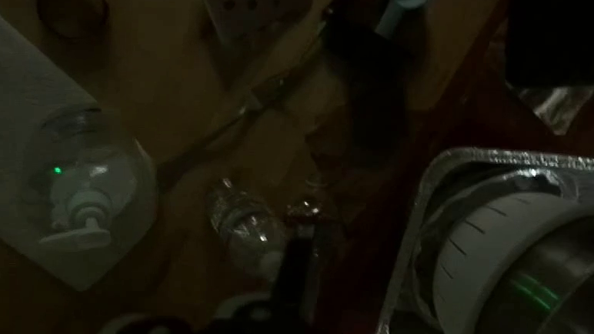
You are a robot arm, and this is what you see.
### What's the range from the camera to the spot at pixel x=415, y=306, in centimeters? Use a full sentence.
The distance between the camera and the spot at pixel x=415, y=306 comes out to 62.3 cm.

### Of the spot at pixel x=275, y=164 and the spot at pixel x=536, y=188, which is a longer way from the camera? Answer in a sentence.
Given the spot at pixel x=275, y=164 and the spot at pixel x=536, y=188, the farther one from the lens is the spot at pixel x=275, y=164.

### Tell me the distance from the viewpoint to the spot at pixel x=501, y=175. Report lengths in centimeters. Tell me briefly.
The depth of the spot at pixel x=501, y=175 is 59.5 cm.

